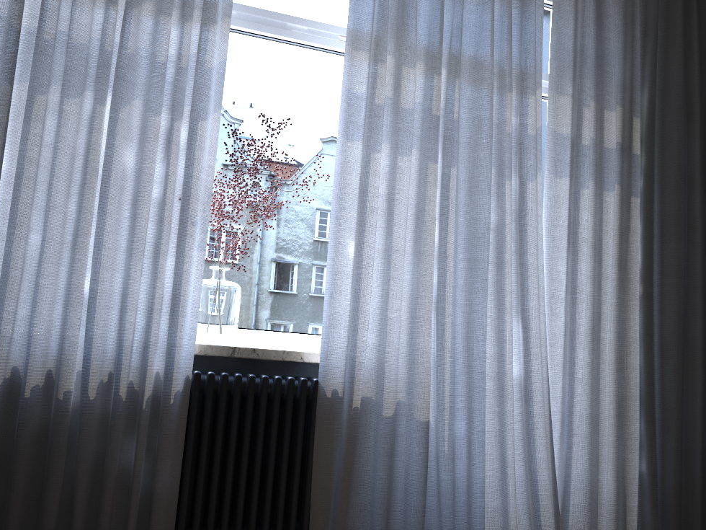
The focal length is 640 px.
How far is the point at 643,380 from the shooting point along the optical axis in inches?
102

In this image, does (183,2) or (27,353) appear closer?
(27,353)

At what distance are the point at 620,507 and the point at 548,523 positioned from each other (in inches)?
15.0

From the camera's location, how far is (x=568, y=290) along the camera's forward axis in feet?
8.36

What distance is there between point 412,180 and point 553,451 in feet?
3.85

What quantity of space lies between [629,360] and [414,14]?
1.62 meters

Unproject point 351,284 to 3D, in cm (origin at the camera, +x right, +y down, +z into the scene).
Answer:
(0, 7, 231)

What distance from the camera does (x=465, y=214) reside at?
2.48m

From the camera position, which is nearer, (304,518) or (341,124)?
(304,518)

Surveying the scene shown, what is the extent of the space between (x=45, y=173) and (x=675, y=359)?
2499 millimetres

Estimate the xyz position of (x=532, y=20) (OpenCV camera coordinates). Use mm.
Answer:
(732, -999, 2629)

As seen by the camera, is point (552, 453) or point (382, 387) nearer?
point (382, 387)

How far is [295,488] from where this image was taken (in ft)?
7.18

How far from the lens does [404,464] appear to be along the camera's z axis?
7.48ft

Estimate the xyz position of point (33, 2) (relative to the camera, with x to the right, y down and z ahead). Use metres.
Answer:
(-1.04, -0.85, 2.09)

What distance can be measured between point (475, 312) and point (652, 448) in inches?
37.3

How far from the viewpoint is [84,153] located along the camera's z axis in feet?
6.87

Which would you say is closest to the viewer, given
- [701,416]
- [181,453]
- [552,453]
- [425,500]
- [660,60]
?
[181,453]

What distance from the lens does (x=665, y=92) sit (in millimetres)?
2853

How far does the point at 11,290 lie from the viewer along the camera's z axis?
1942mm

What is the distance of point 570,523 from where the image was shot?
2413mm

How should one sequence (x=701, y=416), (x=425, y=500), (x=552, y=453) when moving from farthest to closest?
(x=701, y=416) → (x=552, y=453) → (x=425, y=500)

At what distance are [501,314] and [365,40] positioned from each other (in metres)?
1.16
